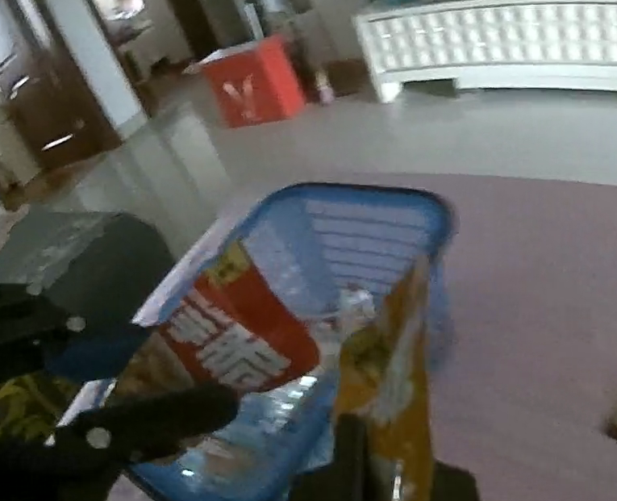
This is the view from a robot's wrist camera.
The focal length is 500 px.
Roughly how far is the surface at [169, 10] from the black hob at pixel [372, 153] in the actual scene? This photo doesn't show any black hob.
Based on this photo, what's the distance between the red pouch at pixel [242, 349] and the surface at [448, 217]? 0.6 feet
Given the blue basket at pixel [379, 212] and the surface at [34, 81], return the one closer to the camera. The blue basket at pixel [379, 212]
